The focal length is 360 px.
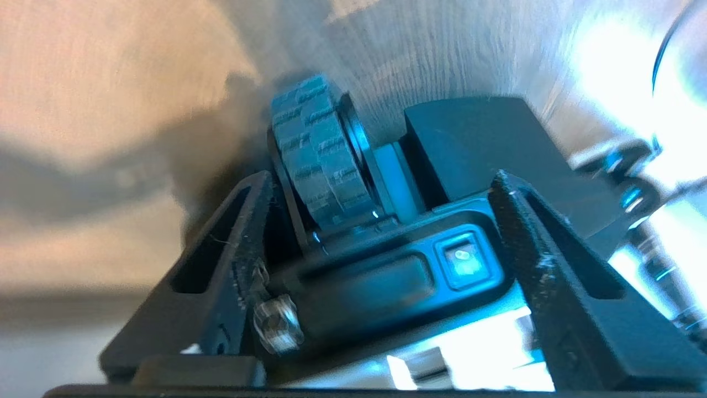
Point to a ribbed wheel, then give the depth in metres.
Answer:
(321,154), 0.254 metres

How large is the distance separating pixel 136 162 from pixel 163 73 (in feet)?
0.460

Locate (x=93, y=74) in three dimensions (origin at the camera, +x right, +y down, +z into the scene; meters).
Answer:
(-0.191, -0.093, 0.257)

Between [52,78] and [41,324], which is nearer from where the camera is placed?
[52,78]

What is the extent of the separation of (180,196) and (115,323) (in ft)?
1.395

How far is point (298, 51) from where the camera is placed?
29.5 centimetres

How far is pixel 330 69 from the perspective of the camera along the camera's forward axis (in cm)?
32.7

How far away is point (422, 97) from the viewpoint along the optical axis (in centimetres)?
41.3

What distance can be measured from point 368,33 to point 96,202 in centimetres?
37.2

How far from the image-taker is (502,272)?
22.8 cm

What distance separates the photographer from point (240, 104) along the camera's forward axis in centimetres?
33.7

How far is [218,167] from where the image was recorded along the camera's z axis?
43.1cm

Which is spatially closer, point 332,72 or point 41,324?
point 332,72

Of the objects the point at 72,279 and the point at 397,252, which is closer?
the point at 397,252

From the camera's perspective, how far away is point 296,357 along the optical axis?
0.243 m

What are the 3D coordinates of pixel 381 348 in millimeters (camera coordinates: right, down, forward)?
(17, 96, 233)

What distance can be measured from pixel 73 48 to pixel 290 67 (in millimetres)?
151

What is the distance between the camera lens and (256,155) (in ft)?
1.412
